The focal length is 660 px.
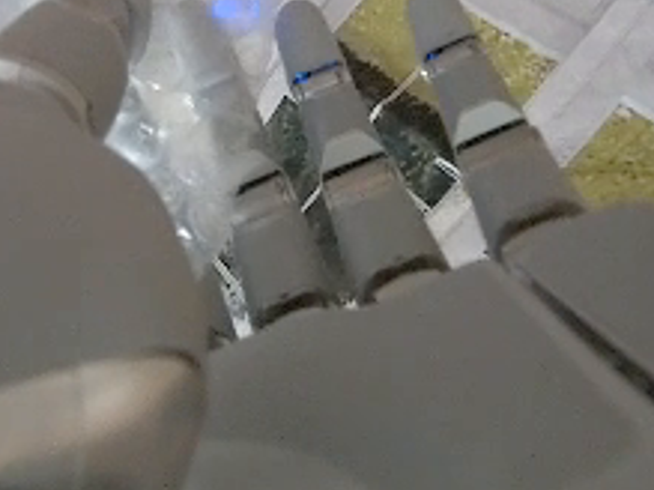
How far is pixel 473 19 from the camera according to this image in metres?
0.479

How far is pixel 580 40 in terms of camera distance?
1.474 feet

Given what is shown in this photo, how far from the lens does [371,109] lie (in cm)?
48.9

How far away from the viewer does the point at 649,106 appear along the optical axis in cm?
43.0
